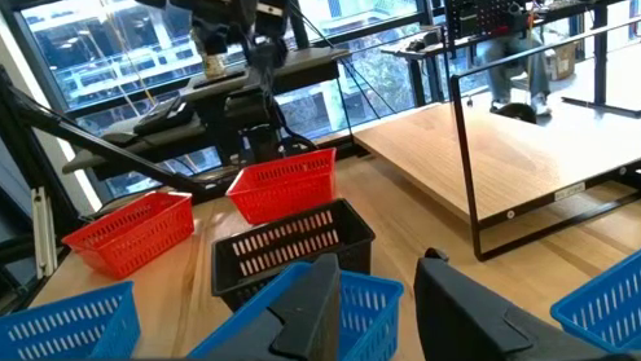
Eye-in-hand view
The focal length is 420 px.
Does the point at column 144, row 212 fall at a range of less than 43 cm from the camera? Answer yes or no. No.
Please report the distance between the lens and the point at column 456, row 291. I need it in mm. 80 mm.
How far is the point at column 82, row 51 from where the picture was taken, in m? About 3.491 m from the camera.
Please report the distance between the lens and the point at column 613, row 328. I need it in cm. Estimated at 26.1 cm.
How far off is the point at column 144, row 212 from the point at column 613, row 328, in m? Roughly 0.622 m.
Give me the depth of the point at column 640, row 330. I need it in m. I'd estimate 0.273 m.
